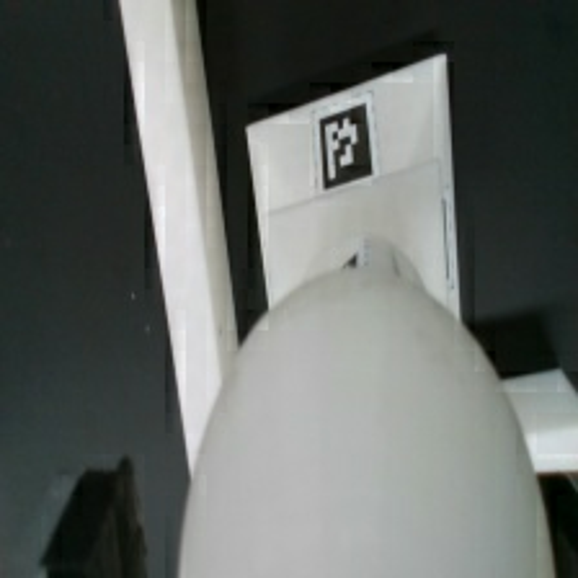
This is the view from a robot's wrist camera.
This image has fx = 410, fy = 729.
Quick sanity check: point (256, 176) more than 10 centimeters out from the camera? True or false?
true
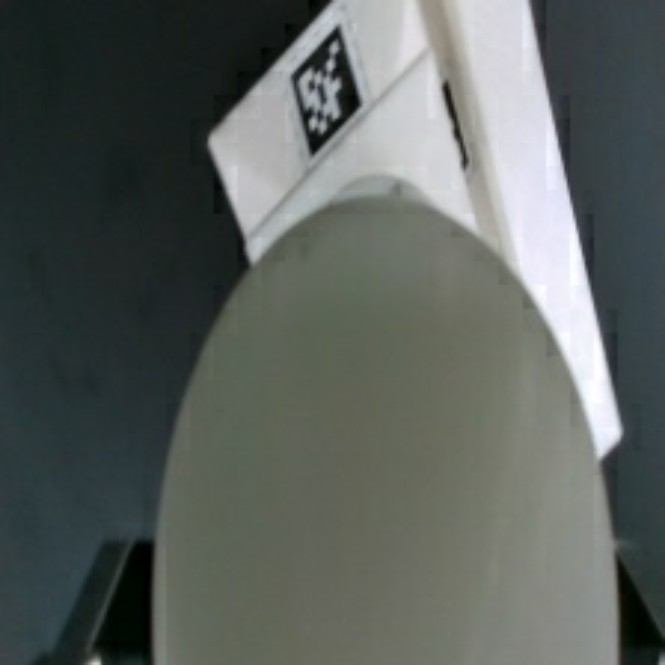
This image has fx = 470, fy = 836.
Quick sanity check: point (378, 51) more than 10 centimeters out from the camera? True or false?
true
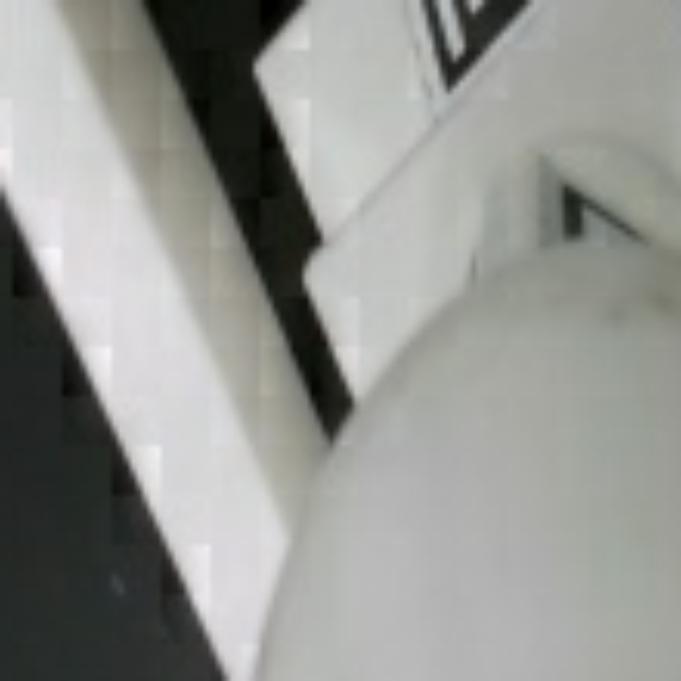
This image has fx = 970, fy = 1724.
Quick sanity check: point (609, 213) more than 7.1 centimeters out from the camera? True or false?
true
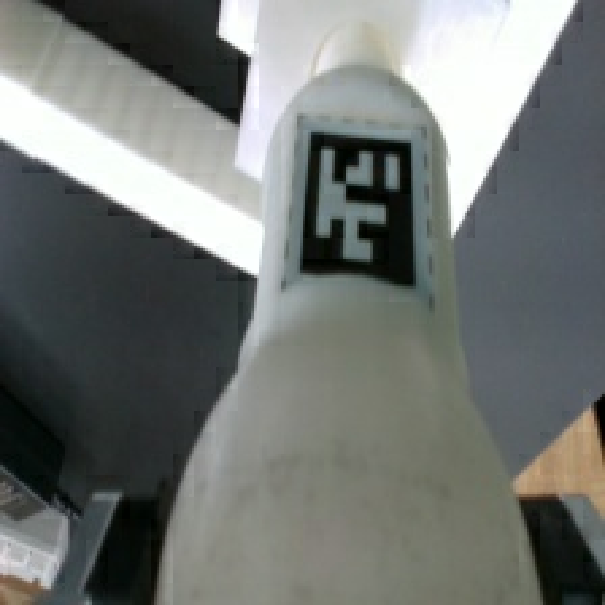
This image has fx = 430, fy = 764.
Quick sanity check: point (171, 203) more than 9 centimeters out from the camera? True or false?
true
